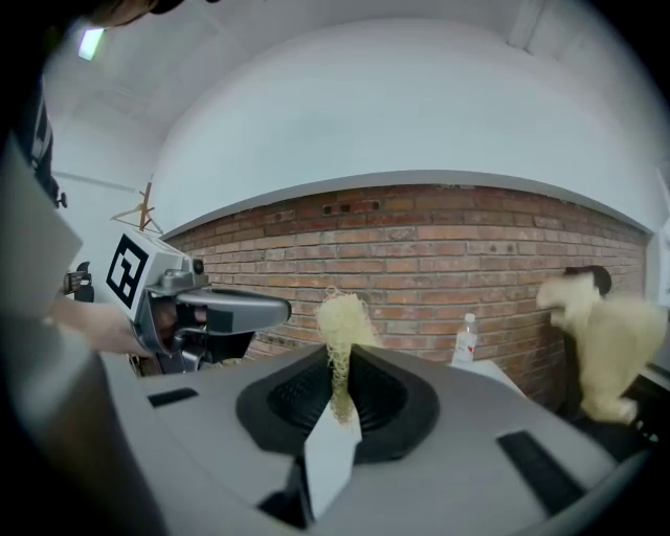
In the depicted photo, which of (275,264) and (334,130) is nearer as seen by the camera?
(334,130)

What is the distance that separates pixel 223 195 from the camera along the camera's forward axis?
62.0 cm

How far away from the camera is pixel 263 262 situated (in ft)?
2.374

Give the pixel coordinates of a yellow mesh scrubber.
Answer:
[340,325]

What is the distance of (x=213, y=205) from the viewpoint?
64.5 centimetres

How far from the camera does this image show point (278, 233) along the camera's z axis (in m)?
0.695

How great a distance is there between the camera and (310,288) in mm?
649

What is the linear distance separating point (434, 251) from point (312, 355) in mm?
566

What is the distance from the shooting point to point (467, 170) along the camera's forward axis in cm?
35.2

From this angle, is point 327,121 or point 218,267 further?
point 218,267

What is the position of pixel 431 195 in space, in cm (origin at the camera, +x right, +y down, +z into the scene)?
(34.5, -26.5, 51.0)

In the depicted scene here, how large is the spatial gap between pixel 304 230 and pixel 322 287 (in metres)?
0.252

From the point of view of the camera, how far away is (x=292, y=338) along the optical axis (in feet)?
2.215

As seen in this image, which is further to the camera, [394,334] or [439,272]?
[394,334]

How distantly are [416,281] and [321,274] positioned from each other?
1.181 feet

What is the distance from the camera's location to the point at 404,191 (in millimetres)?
538

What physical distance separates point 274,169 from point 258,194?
11.8 centimetres

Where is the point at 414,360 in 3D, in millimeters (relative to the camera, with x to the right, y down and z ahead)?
(41, 51, 74)
